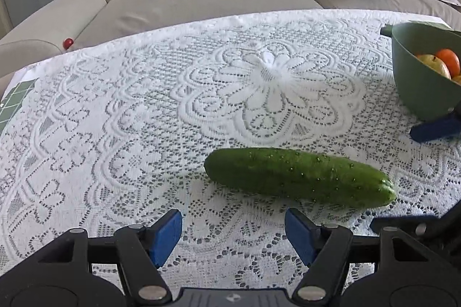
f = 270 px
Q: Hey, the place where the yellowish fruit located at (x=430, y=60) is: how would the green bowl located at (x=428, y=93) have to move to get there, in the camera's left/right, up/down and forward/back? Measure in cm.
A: Right: 2.9 centimetres, up: 4.6 centimetres, forward: 2.0 centimetres
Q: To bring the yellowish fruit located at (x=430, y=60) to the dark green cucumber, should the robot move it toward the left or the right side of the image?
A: Left
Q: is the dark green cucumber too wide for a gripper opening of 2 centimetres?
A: Yep
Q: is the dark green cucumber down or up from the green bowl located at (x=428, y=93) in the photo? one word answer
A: Down
